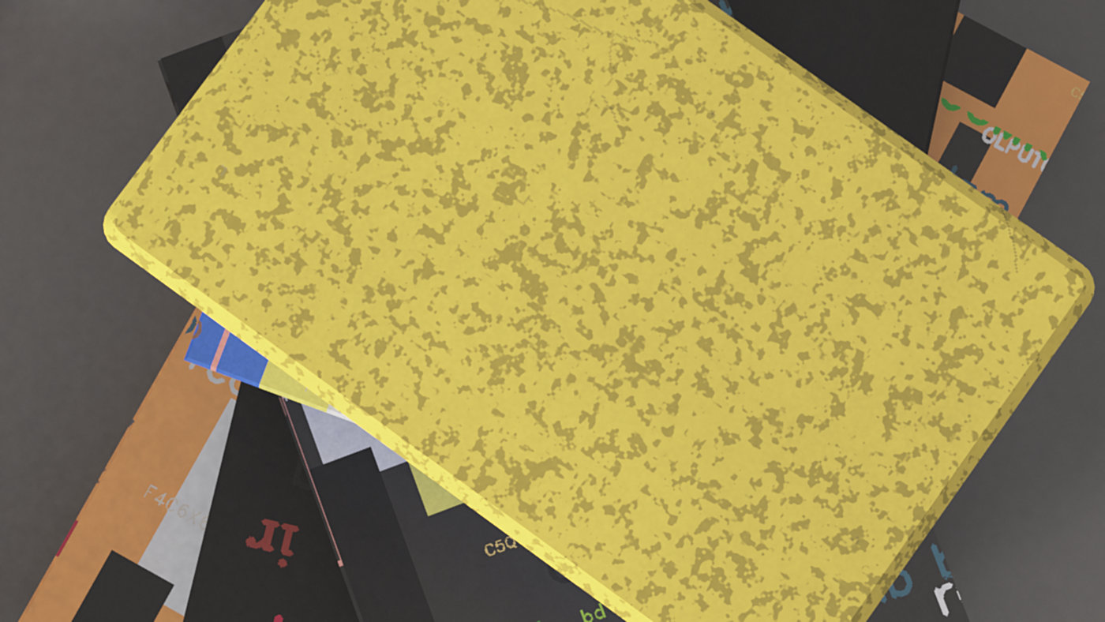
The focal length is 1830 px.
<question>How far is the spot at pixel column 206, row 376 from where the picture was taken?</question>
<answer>~0.436 m.</answer>
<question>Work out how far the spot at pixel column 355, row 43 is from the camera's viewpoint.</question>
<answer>~0.236 m.</answer>
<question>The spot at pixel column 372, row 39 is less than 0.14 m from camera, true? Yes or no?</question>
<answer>No.</answer>
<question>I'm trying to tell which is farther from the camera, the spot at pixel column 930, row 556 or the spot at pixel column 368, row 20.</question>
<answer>The spot at pixel column 930, row 556.</answer>
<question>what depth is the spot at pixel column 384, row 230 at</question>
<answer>~0.234 m.</answer>
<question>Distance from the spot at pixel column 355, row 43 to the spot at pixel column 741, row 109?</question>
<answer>~0.051 m.</answer>
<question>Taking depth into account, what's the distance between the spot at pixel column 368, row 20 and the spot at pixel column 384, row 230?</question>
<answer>~0.028 m.</answer>
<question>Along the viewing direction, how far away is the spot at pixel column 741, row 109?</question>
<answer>~0.235 m.</answer>
